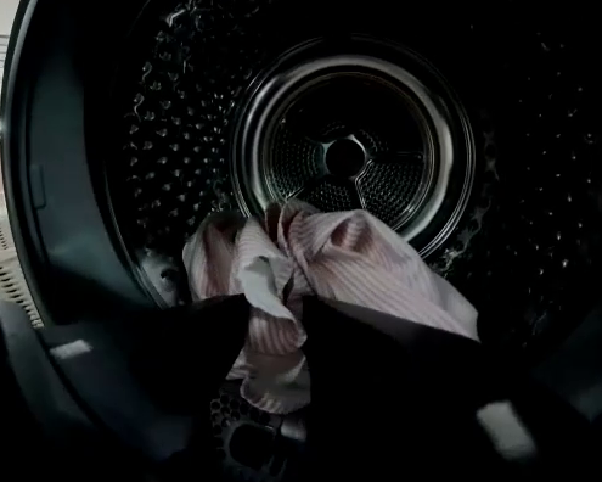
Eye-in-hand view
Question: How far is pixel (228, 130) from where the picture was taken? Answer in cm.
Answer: 33.5

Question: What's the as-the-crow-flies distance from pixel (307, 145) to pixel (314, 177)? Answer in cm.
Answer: 7.4

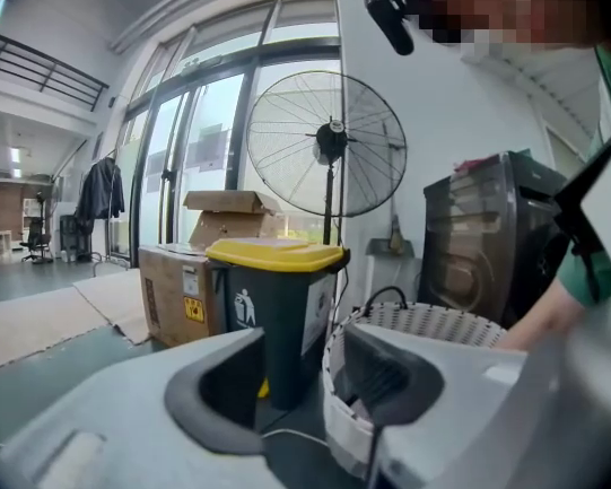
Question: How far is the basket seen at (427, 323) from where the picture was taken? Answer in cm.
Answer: 38.6

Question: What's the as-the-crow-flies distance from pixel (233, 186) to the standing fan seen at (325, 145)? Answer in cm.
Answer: 100.4

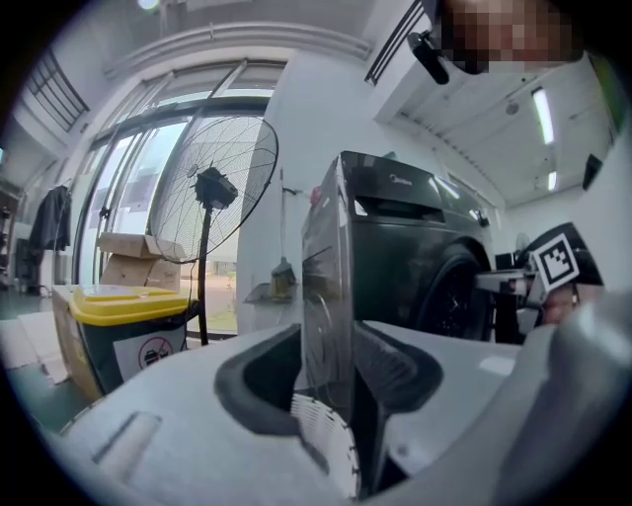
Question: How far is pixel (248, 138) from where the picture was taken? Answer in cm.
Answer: 127.8

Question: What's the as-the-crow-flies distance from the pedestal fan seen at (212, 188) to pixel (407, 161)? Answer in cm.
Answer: 185.4

